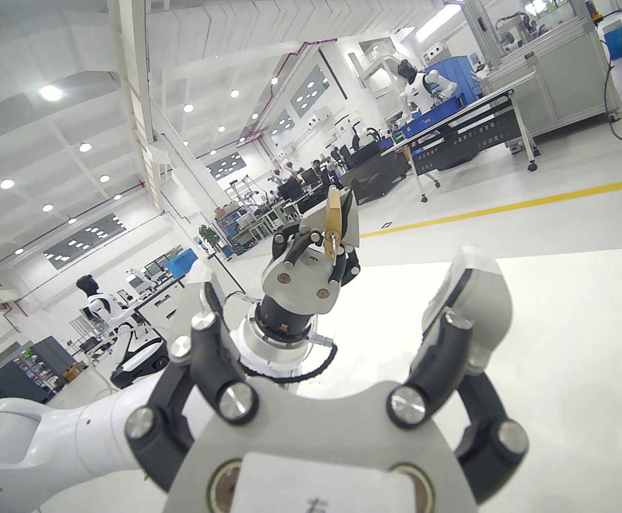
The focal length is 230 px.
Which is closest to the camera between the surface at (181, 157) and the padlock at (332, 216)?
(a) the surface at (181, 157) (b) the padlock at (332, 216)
b
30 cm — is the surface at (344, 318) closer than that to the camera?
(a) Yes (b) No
b
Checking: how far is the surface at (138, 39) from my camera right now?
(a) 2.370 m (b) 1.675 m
a
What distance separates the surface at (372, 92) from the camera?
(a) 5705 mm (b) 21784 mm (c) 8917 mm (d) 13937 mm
a
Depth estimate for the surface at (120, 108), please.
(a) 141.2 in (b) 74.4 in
a
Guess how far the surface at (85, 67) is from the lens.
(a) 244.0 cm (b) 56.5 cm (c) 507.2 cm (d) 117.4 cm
a
